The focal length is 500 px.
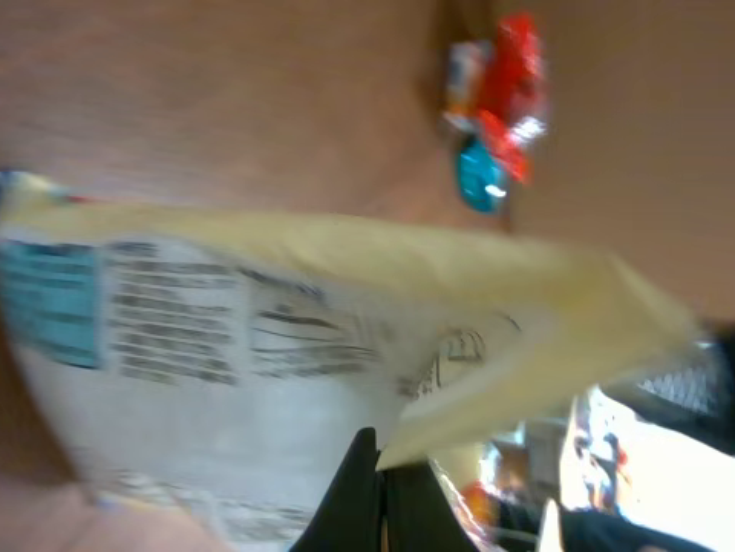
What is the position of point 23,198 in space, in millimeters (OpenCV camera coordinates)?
(-112, -25, 166)

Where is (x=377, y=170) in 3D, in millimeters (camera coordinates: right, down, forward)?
(8, -83, 396)

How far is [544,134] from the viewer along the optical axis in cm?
67.7

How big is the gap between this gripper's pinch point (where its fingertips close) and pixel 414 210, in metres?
0.38

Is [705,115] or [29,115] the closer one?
[29,115]

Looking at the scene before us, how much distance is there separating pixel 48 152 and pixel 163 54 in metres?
0.07

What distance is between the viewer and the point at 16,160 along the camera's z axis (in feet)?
0.57

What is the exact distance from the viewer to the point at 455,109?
0.52m

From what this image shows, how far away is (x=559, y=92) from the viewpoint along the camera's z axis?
65.0 centimetres

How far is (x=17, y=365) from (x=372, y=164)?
273mm

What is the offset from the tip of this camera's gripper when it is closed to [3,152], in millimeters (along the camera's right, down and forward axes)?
(-126, -76, 77)

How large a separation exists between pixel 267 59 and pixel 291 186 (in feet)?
0.24

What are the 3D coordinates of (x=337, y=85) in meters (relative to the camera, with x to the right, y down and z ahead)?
(-0.020, -0.130, 0.340)

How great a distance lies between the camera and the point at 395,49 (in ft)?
1.33

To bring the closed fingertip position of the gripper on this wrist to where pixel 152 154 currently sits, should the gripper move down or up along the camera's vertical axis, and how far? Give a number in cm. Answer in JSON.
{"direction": "up", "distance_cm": 8.7}

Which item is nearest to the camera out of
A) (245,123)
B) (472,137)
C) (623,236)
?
(245,123)

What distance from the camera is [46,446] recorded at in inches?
7.55

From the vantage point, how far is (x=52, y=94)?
184mm

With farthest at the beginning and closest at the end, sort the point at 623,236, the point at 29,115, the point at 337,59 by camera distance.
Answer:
the point at 623,236 → the point at 337,59 → the point at 29,115

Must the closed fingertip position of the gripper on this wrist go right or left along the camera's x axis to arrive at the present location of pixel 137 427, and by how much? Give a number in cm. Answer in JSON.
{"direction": "left", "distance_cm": 7.8}

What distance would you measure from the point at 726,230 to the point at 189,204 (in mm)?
653

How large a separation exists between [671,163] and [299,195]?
533 millimetres

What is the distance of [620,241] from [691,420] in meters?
0.51

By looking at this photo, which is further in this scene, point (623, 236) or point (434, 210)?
point (623, 236)

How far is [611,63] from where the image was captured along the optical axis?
0.61 metres

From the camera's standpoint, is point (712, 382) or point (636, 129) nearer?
point (712, 382)

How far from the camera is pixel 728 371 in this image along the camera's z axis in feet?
0.72
